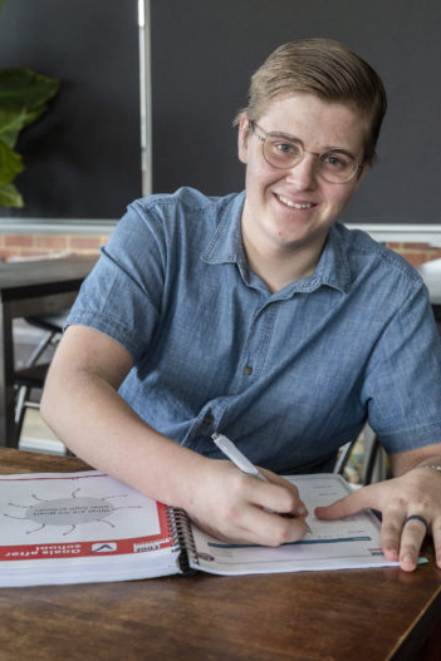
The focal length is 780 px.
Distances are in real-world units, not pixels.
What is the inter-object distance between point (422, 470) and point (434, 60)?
7.64 ft

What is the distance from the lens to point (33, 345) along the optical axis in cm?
434

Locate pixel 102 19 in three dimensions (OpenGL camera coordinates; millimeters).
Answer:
(-526, 1389, -3471)

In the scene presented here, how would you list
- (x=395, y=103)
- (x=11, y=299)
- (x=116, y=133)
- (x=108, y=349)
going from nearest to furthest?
(x=108, y=349) → (x=11, y=299) → (x=395, y=103) → (x=116, y=133)

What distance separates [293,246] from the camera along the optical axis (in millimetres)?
1249

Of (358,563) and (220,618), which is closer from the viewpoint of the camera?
(220,618)

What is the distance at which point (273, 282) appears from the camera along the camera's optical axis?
1288mm

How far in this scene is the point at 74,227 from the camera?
143 inches

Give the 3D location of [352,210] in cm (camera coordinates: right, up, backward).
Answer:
(52, 47, -306)

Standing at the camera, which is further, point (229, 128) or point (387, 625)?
point (229, 128)

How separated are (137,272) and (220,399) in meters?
0.24

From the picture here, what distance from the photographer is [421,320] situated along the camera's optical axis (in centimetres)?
125

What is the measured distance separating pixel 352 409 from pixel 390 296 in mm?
199

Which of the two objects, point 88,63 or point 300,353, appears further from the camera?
point 88,63

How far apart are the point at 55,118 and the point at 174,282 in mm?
2598

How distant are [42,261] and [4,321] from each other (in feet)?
3.42

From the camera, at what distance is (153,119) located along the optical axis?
341cm

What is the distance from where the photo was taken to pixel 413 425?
1.17 metres

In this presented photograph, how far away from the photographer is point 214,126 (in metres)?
3.31

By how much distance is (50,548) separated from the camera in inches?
30.1

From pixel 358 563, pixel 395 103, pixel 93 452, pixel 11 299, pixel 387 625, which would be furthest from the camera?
pixel 395 103

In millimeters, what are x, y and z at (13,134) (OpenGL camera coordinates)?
(-944, 892, -3557)

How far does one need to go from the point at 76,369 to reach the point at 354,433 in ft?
1.72
